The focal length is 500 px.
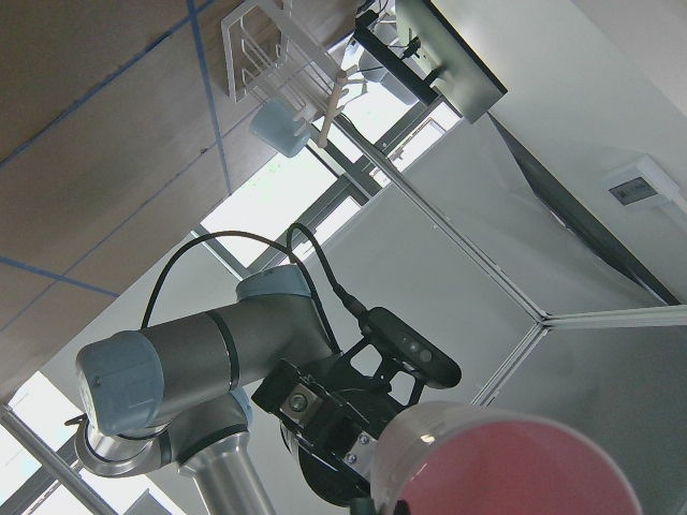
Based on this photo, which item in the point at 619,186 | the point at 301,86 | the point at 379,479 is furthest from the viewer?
the point at 619,186

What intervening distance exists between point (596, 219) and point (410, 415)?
323.5cm

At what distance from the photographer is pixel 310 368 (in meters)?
0.459

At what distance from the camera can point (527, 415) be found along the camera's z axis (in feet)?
0.638

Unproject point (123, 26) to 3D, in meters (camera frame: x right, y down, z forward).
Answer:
(-0.238, -0.254, 0.538)

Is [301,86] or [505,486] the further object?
[301,86]

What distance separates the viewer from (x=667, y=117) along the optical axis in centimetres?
217.7

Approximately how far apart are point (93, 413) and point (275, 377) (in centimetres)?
17.6

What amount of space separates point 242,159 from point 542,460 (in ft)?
3.640

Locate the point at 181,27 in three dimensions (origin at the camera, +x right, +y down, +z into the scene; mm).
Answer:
(-202, -291, 622)

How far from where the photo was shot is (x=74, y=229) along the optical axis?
0.809 m

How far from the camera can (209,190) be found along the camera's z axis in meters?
1.215

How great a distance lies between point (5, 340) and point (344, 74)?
798mm

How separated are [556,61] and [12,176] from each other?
2.445 metres

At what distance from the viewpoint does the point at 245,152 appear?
1195mm

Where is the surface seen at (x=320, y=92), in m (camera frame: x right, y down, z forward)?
(-0.061, -0.431, 1.283)

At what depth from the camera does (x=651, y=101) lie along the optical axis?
2175mm

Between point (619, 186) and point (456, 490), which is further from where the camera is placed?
point (619, 186)

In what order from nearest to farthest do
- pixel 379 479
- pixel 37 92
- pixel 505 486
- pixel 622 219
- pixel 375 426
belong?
pixel 379 479
pixel 505 486
pixel 375 426
pixel 37 92
pixel 622 219

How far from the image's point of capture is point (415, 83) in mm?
1237

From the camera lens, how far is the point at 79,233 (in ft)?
2.745

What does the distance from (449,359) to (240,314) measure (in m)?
0.200

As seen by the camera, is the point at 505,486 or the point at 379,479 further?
the point at 505,486
